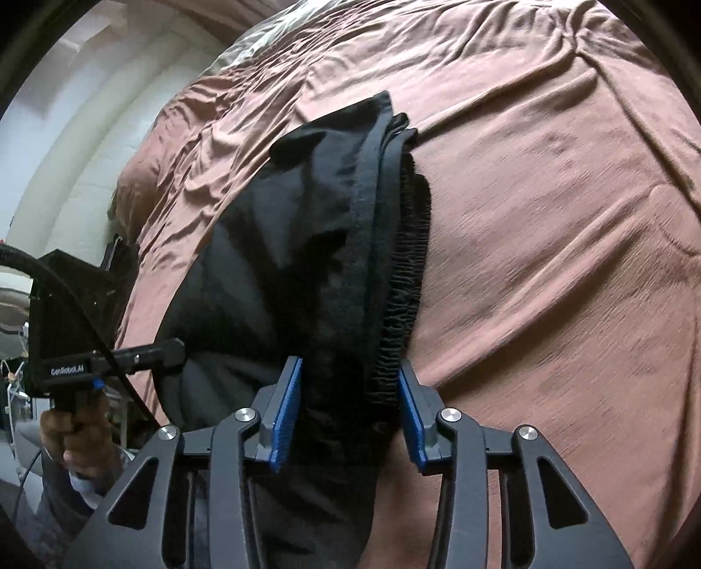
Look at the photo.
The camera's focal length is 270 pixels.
Report the depth value at point x=475, y=351.
(1) 0.8 inches
(2) 2.7 inches
(3) 5.2 inches
(4) 1.4 inches
3
How far off is point x=261, y=449 from whoever took this picture?
(1) 4.0 inches
(2) 2.7 inches
2
Which is at a greater distance from the camera, point x=483, y=350 or point x=412, y=109?
(1) point x=483, y=350
(2) point x=412, y=109
2
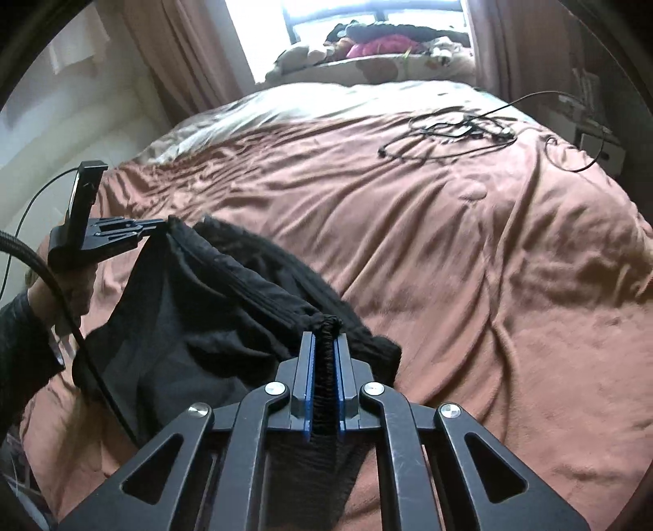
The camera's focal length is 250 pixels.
Report the depth value at point x=527, y=286.
(1) 10.0 inches
(2) 6.6 inches
2
How far off is point x=234, y=73 from whoever took this picture?
(1) 49.2 inches
(2) 32.4 inches
2
Which is at a greater distance from the camera, point x=237, y=94 or point x=477, y=172?
(1) point x=477, y=172
(2) point x=237, y=94
2
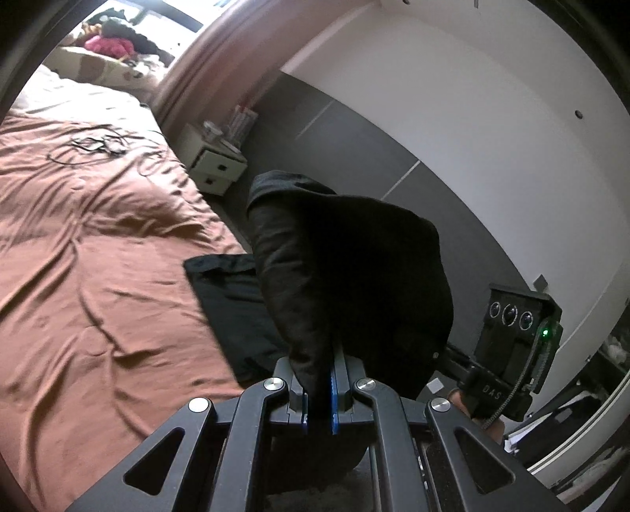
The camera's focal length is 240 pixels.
Report the depth value at point x=419, y=178.
(1) 45.9 inches
(2) 23.1 inches
(3) 11.6 inches
1
How far off is point x=122, y=252 from whoever took this picture?
(1) 13.9 inches
(2) 30.2 inches
1
Which is at a greater distance from the camera, point x=149, y=148 or point x=109, y=320?
(1) point x=109, y=320
(2) point x=149, y=148
2
